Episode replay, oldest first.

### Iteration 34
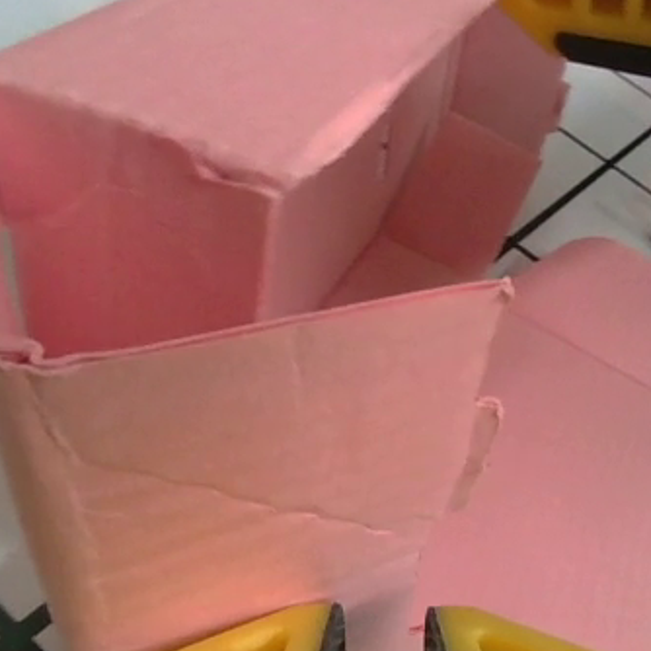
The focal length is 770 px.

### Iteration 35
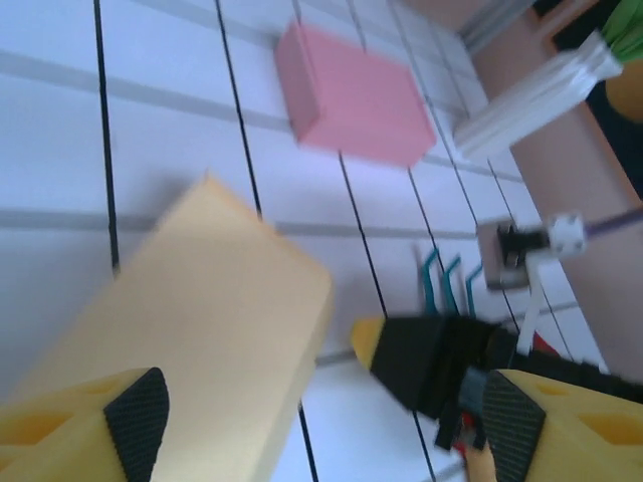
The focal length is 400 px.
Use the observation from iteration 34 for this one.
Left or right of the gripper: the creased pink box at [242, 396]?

I'd say left.

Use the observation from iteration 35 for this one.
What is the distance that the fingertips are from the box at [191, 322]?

The fingertips are 12.3 centimeters from the box at [191, 322].

